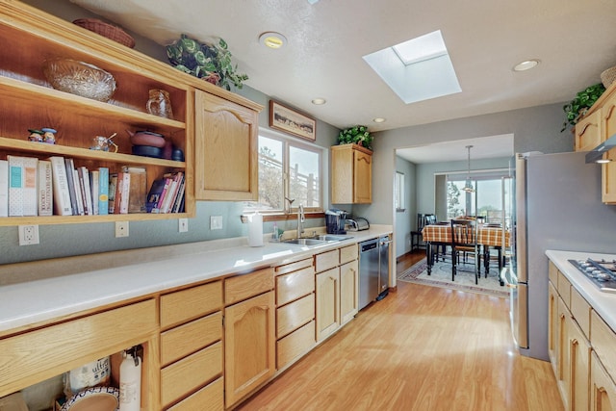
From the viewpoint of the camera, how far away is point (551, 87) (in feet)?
8.09

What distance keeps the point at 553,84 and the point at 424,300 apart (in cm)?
259

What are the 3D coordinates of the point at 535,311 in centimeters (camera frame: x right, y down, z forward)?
(180, 84, 216)

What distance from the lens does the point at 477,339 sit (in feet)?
8.13

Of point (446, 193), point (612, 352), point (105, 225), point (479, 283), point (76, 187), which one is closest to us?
point (612, 352)

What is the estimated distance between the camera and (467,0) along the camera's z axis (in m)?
1.43

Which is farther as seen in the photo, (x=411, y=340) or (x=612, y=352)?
(x=411, y=340)

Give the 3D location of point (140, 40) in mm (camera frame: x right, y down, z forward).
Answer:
(-1068, -1046, 1739)

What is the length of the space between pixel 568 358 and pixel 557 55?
2.00 m

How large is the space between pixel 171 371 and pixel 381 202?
3.27 meters

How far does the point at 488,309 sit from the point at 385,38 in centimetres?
310

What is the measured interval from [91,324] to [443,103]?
3.27 meters

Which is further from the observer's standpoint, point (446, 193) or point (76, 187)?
point (446, 193)

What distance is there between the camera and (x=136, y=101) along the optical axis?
5.59 feet

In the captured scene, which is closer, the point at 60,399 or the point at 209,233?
the point at 60,399

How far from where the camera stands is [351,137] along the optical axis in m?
3.75

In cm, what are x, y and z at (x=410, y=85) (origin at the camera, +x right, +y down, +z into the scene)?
(102, -119, 271)

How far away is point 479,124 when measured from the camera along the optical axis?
324cm

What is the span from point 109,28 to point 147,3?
0.26m

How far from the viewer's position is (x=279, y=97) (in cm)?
277

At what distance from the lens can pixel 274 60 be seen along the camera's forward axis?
203 cm

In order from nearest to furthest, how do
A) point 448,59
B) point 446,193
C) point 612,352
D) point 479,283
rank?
point 612,352 → point 448,59 → point 479,283 → point 446,193

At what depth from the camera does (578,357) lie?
1.31 metres
